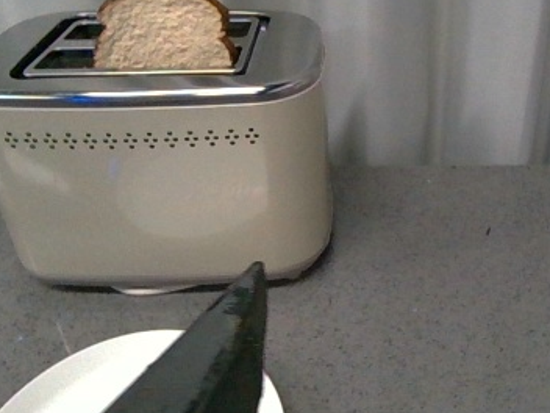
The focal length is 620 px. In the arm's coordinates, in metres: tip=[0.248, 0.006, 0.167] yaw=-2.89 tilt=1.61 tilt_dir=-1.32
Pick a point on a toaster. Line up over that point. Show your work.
Toaster: at (149, 147)
Going straight down, the gripper lands: below the image
Error right in the image: about -0.157 m
Error up in the image: about 0.287 m
Image right, in the arm's axes = (cos(yaw), sin(yaw)) = (cos(-2.89), sin(-2.89)) = (-0.969, -0.249)
Image up, in the arm's axes = (-sin(yaw), cos(yaw)) = (0.249, -0.969)
Move = error right * image right + error up * image up = -0.157 * (-0.969, -0.249) + 0.287 * (0.249, -0.969) = (0.224, -0.239) m
Target = tip + move = (0.248, 0.006) + (0.224, -0.239) = (0.472, -0.233) m
Length of the move = sqrt(0.224^2 + (-0.239)^2) = 0.328 m
Already lined up (within 0.02 m)? 0.328 >= 0.02, so no
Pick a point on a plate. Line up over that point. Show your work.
Plate: at (63, 401)
Going straight down, the gripper lands: below the image
Error right in the image: about -0.216 m
Error up in the image: about 0.201 m
Image right, in the arm's axes = (cos(yaw), sin(yaw)) = (cos(-2.89), sin(-2.89)) = (-0.969, -0.249)
Image up, in the arm's axes = (-sin(yaw), cos(yaw)) = (0.249, -0.969)
Move = error right * image right + error up * image up = -0.216 * (-0.969, -0.249) + 0.201 * (0.249, -0.969) = (0.259, -0.141) m
Target = tip + move = (0.248, 0.006) + (0.259, -0.141) = (0.507, -0.135) m
Length of the move = sqrt(0.259^2 + (-0.141)^2) = 0.295 m
Already lined up (within 0.02 m)? 0.295 >= 0.02, so no
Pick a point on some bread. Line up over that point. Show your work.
Bread: at (166, 30)
Going straight down, the gripper lands: below the image
Error right in the image: about -0.152 m
Error up in the image: about 0.346 m
Image right, in the arm's axes = (cos(yaw), sin(yaw)) = (cos(-2.89), sin(-2.89)) = (-0.969, -0.249)
Image up, in the arm's axes = (-sin(yaw), cos(yaw)) = (0.249, -0.969)
Move = error right * image right + error up * image up = -0.152 * (-0.969, -0.249) + 0.346 * (0.249, -0.969) = (0.233, -0.297) m
Target = tip + move = (0.248, 0.006) + (0.233, -0.297) = (0.481, -0.291) m
Length of the move = sqrt(0.233^2 + (-0.297)^2) = 0.377 m
Already lined up (within 0.02 m)? 0.377 >= 0.02, so no
